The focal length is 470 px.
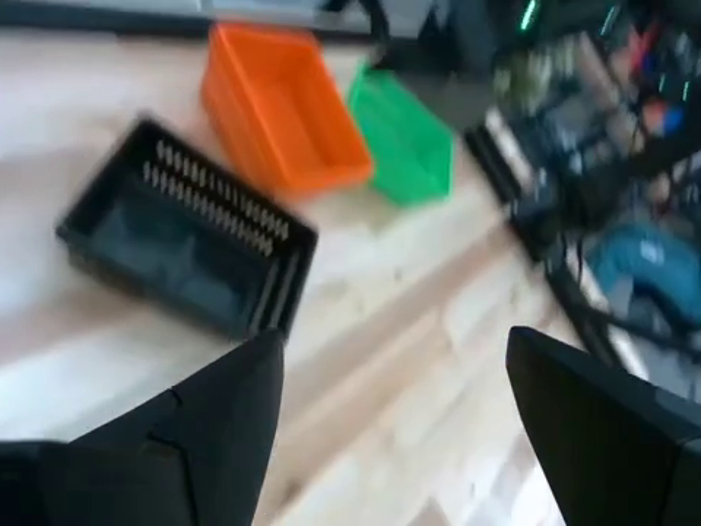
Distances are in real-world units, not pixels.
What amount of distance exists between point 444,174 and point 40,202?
423 millimetres

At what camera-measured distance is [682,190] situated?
7.041ft

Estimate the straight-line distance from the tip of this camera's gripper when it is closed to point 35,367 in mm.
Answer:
264

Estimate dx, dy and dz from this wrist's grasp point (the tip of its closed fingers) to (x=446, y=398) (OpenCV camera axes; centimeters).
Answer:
(9.2, 12.5, 39.6)

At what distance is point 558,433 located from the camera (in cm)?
8.5

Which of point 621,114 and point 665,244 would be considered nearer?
point 621,114

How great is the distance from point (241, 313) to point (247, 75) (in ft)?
0.808

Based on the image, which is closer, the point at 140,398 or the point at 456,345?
the point at 140,398

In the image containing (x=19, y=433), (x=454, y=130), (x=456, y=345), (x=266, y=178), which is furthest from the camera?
(x=454, y=130)

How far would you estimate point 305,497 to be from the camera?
35.6 cm

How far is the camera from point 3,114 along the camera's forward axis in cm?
32.4

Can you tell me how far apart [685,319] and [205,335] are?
273.1cm

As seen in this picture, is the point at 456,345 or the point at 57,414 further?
the point at 456,345

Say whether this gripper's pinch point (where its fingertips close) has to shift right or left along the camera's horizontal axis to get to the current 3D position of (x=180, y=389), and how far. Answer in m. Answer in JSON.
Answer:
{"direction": "left", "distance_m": 0.037}

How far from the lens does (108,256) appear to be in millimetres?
286

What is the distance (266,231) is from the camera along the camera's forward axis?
0.391m

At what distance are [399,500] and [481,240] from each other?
39.8cm

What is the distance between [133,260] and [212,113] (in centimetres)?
17.4

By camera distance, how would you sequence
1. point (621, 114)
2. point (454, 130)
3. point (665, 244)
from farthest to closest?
1. point (665, 244)
2. point (621, 114)
3. point (454, 130)

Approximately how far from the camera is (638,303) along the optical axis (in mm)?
2554

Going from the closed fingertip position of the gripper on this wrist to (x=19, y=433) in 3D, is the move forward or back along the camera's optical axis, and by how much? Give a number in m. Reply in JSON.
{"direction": "forward", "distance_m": 0.152}

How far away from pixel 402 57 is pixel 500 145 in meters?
0.496

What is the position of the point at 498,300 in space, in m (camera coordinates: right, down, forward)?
(0.206, 0.052, 0.656)

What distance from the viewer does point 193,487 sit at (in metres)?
0.060

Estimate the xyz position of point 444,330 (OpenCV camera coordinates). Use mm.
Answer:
(109, 79, 549)

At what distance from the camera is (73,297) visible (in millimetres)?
307

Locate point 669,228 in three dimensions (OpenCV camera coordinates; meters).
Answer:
(1.584, -0.170, 2.325)
